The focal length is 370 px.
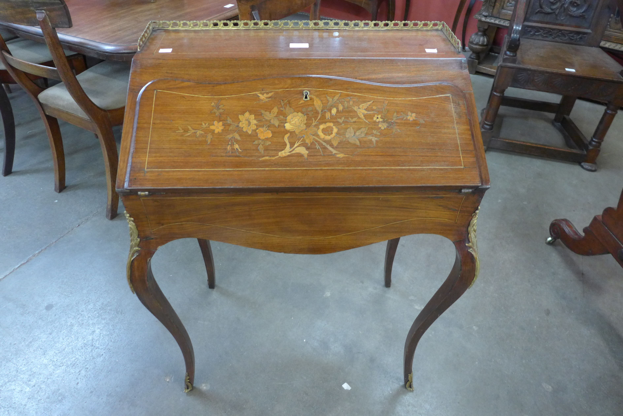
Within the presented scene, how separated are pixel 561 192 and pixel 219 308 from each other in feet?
6.66

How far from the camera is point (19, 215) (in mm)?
1990

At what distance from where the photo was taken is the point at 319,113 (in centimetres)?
89

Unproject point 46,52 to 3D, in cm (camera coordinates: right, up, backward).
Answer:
(-147, 86, -208)

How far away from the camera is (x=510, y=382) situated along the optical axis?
1.37m

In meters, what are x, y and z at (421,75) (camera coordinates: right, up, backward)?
(0.28, 0.34, -0.95)

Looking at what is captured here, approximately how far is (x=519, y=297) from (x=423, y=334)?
56 centimetres

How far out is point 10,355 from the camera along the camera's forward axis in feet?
4.67

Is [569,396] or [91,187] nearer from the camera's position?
[569,396]

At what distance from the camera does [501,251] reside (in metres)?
1.87

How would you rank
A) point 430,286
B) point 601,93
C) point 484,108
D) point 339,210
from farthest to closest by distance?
1. point 484,108
2. point 601,93
3. point 430,286
4. point 339,210

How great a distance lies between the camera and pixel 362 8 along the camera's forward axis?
4.01 metres

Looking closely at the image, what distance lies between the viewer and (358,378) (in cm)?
138

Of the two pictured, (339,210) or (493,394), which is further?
(493,394)

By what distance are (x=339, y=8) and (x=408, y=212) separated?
3.86 m

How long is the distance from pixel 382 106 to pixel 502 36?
3.19m

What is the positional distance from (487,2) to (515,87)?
0.98 m

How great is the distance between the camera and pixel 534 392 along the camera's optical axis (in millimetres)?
1343

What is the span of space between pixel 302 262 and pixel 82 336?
96 cm

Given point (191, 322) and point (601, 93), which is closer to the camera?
point (191, 322)

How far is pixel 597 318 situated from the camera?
1.58 m

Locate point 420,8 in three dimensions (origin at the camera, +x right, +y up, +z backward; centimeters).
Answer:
(108, 198, -371)

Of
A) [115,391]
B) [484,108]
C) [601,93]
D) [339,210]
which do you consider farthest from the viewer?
[484,108]
